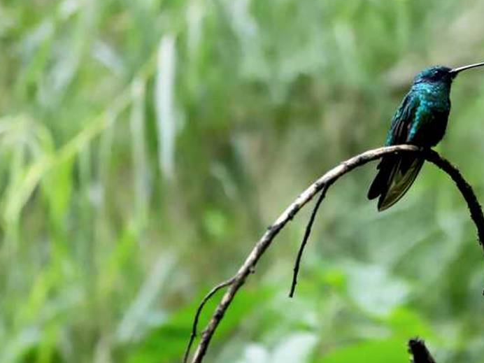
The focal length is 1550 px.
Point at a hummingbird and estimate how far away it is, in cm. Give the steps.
Location: (415, 131)
Opposite edges: (378, 209), (445, 66)
Size in the image = √((445 − 378)² + (209 − 66)²) = 158 px
Physical size ≈ 10.6 cm
Distance from the camera = focal length × physical size / size in the image = 1550 × 10.6 / 158 = 104.0 cm
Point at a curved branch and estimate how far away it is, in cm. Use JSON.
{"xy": [326, 183], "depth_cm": 83.9}
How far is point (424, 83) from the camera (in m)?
1.049
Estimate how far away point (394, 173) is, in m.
0.938
